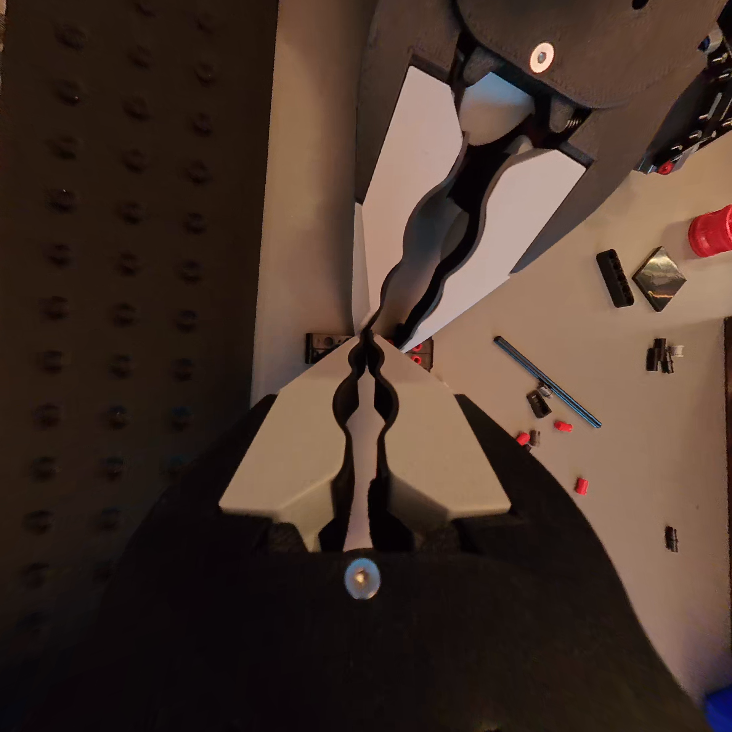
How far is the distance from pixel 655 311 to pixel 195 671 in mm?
297

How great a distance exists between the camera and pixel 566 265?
200 mm

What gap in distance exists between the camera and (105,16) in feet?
0.41

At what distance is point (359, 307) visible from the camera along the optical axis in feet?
0.48

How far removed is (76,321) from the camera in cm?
12.6

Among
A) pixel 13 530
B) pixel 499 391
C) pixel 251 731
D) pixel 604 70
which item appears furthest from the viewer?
pixel 499 391

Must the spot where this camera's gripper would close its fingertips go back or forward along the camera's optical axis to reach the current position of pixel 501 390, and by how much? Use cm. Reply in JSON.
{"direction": "forward", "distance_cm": 3.9}

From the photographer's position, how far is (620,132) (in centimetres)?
9.7

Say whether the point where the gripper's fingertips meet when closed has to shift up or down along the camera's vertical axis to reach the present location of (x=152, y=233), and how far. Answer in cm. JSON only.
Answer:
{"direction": "up", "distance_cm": 4.2}

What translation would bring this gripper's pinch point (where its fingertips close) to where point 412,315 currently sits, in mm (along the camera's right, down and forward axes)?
(22, -10, -4)

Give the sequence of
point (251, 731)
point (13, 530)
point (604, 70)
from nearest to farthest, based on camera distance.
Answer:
point (251, 731) < point (604, 70) < point (13, 530)

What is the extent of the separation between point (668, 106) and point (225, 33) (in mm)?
175

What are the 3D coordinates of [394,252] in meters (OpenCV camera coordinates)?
(0.011, -0.046, 0.124)

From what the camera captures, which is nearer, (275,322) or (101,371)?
(101,371)

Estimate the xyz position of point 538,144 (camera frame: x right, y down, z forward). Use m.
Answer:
(0.061, -0.079, 0.109)

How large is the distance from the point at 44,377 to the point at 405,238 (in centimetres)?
17.9

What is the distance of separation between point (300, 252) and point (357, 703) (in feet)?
0.55

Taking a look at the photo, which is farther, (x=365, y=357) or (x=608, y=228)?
(x=608, y=228)

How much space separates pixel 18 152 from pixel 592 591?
0.735ft

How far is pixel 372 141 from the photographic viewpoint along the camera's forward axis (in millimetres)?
102

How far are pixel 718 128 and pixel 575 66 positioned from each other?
16.2 centimetres

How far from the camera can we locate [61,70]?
123 millimetres

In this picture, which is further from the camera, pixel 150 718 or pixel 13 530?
pixel 13 530

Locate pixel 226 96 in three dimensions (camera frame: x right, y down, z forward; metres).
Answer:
(-0.063, -0.121, 0.138)

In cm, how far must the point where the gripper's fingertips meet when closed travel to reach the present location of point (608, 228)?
18.8

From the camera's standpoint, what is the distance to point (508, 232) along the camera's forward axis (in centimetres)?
11.6

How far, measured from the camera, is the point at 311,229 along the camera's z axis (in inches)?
6.52
